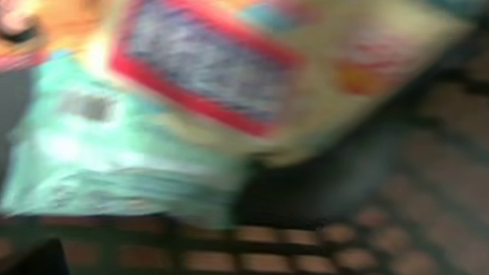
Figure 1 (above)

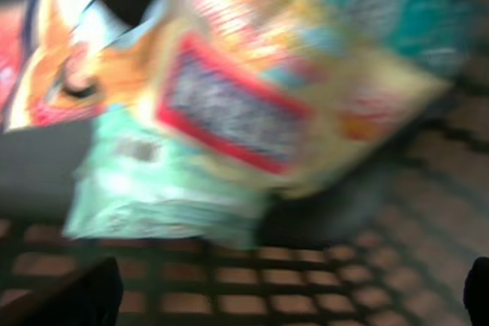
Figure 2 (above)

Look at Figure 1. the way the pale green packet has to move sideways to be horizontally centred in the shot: right.
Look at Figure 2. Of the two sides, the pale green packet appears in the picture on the left.
